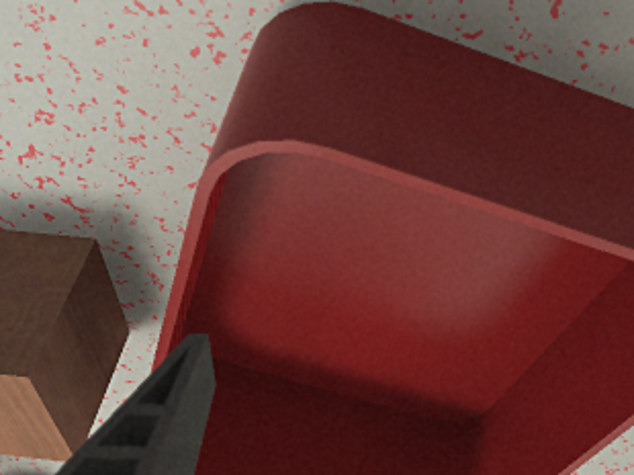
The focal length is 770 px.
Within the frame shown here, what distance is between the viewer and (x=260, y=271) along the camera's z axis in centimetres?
28.3

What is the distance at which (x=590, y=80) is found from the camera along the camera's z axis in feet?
0.665

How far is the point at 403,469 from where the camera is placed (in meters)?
0.324

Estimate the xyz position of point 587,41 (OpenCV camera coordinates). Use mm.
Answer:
(70, -51, 194)

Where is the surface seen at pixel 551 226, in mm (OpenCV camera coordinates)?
(52, -2, 169)

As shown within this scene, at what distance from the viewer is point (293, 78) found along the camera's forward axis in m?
0.178

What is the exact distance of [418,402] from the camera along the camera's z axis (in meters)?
0.333

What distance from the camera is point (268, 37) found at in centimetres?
19.7

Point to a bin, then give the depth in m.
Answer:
(428, 299), 0.280 m

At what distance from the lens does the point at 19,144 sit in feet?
0.849

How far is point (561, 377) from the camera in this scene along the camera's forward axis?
271 mm
